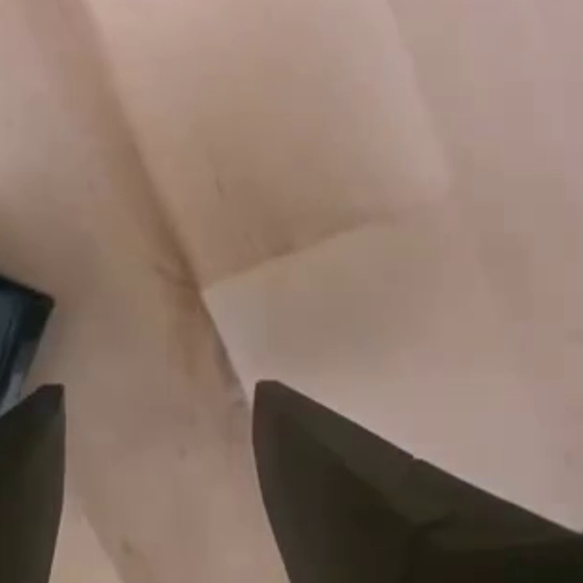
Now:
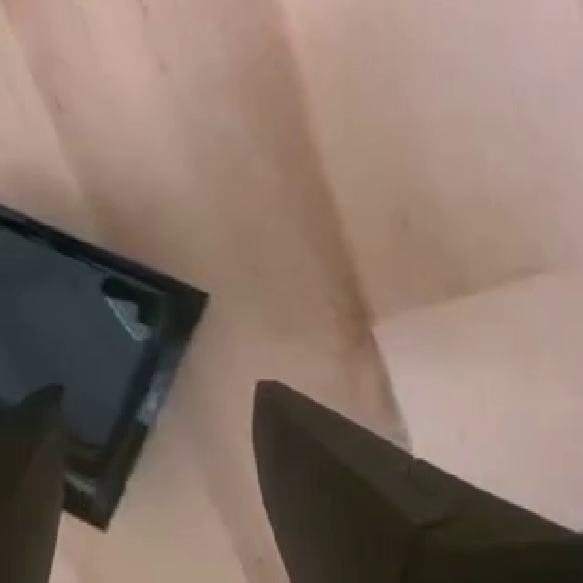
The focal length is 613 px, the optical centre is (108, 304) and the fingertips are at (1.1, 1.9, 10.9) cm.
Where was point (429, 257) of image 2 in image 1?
[249, 216]
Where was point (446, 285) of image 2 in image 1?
[270, 245]
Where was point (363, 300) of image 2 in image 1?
[191, 267]
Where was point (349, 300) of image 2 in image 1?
[178, 268]
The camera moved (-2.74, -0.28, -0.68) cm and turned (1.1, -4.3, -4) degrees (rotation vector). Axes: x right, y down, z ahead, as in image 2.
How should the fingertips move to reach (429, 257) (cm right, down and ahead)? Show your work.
Same point in image 1: (249, 216)
Lens distortion: small
Corrected for the turn = (249, 216) rotated by (-1.1, 4.3, 4) degrees = (303, 238)
Disparity in x = 303 - 429 = -126 px
Pixels from centre = 303 - 108 = 195 px
Depth = (focal length * move right - pixels from centre * move ahead) / disparity = (613 * (-2.74) - 195 * (-0.68)) / (-126) = (-1679.62 - (-132.6)) / (-126) = -1547.02 / (-126) = 12.3 cm
Right of the camera = (x - centre x) * depth / focal length = (429 - 108) * 12.3 / 613 = 6.4 cm
Down from the camera = (y - centre y) * depth / focal length = (257 - 304) * 12.3 / 613 = -0.9 cm
Offset = (right, down, depth) - fingertips = (6.4, -0.9, 12.3) - (1.1, 1.9, 10.9) = (5.3, -2.8, 1.4) cm
Between the fingers? no
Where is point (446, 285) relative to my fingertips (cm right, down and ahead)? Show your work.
Same point in image 1: (270, 245)
Lens distortion: small
Corrected for the turn = (270, 245) rotated by (-1.1, 4.3, 4) degrees = (323, 269)
Disparity in x = 323 - 446 = -123 px
Pixels from centre = 323 - 108 = 215 px
Depth = (focal length * move right - pixels from centre * move ahead) / disparity = (613 * (-2.74) - 215 * (-0.68)) / (-123) = (-1679.62 - (-146.2)) / (-123) = -1533.42 / (-123) = 12.5 cm
Right of the camera = (x - centre x) * depth / focal length = (446 - 108) * 12.5 / 613 = 6.9 cm
Down from the camera = (y - centre y) * depth / focal length = (285 - 304) * 12.5 / 613 = -0.4 cm
Offset = (right, down, depth) - fingertips = (6.9, -0.4, 12.5) - (1.1, 1.9, 10.9) = (5.8, -2.3, 1.6) cm
Between the fingers? no
